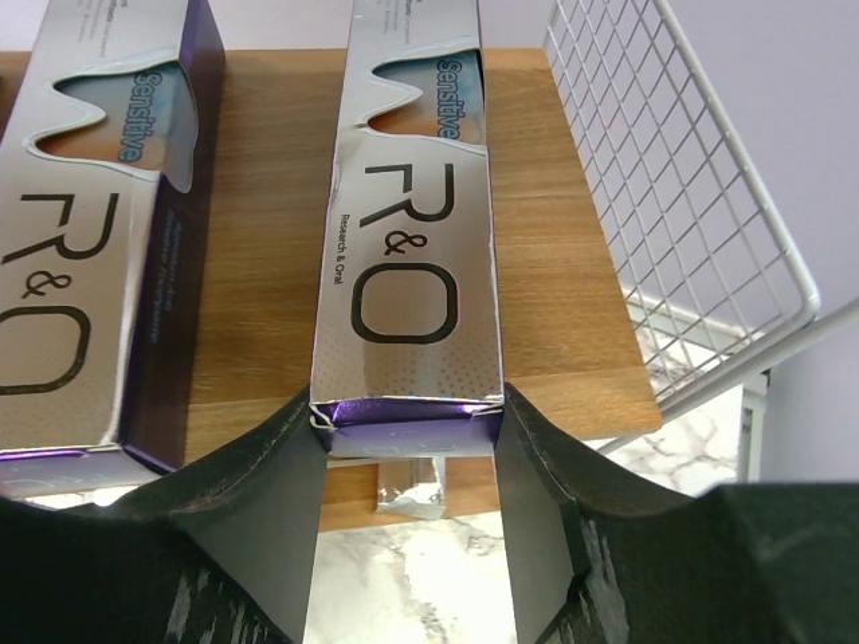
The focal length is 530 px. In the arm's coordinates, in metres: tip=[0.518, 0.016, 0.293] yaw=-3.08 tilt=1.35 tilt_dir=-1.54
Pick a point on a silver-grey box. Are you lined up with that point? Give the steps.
Silver-grey box: pixel (411, 215)
Going straight down, the gripper lands at: (411, 394)
Gap right in the picture ~ -0.004 m
Gap up in the picture ~ 0.039 m
Picture right, in the arm's axes = (cos(yaw), sin(yaw)) = (cos(-3.08), sin(-3.08)) = (-0.998, -0.062)
Picture up, in the arm's axes = (-sin(yaw), cos(yaw)) = (0.062, -0.998)
Move = gap right * picture right + gap up * picture up = -0.004 * (-0.998, -0.062) + 0.039 * (0.062, -0.998) = (0.006, -0.039) m
Goal = tip + move = (0.518, 0.016) + (0.006, -0.039) = (0.524, -0.023) m
Distance to move = sqrt(0.006**2 + (-0.039)**2) = 0.039 m
Lined up (within 0.02 m)? 0.039 >= 0.02, so no
